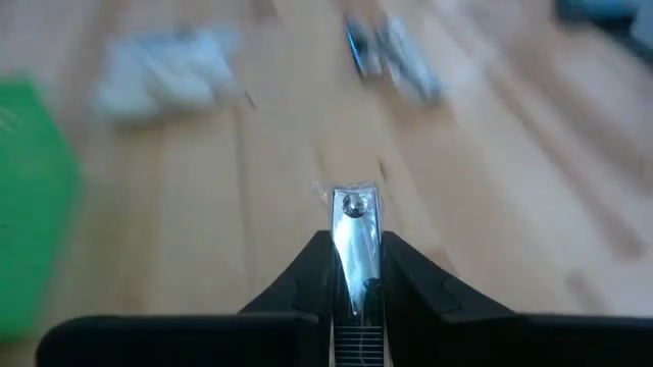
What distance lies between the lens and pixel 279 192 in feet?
0.57

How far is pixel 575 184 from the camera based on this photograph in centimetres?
16.8

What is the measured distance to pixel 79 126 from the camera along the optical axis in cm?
20.9

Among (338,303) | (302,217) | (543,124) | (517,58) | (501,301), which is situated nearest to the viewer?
(338,303)

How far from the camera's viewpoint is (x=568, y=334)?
3.5cm

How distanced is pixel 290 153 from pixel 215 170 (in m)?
0.04

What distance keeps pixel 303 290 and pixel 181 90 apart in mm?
178

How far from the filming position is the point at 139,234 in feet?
0.53

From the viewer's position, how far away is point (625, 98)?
7.98 inches

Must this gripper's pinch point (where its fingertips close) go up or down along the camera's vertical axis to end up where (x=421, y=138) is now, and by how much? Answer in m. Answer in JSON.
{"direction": "up", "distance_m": 0.047}

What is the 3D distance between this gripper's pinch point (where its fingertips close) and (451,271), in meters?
0.06

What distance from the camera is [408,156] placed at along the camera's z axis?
0.18 metres

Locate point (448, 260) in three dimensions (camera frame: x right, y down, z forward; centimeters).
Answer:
(5.4, 3.3, 14.8)

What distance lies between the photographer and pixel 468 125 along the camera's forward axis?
195mm

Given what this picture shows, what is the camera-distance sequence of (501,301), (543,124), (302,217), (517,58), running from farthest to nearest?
(517,58), (543,124), (302,217), (501,301)

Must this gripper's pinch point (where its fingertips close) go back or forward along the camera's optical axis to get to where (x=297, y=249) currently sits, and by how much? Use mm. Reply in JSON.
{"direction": "forward", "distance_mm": 45}

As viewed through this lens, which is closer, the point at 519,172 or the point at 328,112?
the point at 519,172

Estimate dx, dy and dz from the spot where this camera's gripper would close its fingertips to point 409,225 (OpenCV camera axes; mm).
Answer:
(29, 0, 49)

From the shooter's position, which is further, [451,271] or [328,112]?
[328,112]

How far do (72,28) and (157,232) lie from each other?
0.24 metres

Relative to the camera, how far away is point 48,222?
0.15 meters

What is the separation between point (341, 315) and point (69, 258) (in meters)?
0.14

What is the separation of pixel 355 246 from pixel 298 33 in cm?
22.0

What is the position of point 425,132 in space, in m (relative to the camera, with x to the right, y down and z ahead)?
(0.057, -0.032, 0.194)

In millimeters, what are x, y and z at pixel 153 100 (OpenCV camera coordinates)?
(-108, -53, 202)

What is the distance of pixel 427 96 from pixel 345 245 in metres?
0.15

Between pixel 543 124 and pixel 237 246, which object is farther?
pixel 543 124
